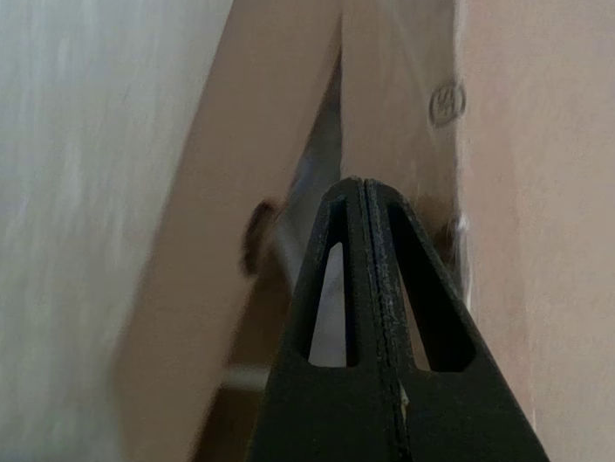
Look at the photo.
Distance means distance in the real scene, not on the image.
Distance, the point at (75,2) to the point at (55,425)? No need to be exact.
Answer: It's about 10 in.
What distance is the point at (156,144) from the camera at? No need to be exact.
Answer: 12 in, roughly.
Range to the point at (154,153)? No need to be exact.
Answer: It's roughly 12 in from the lens.
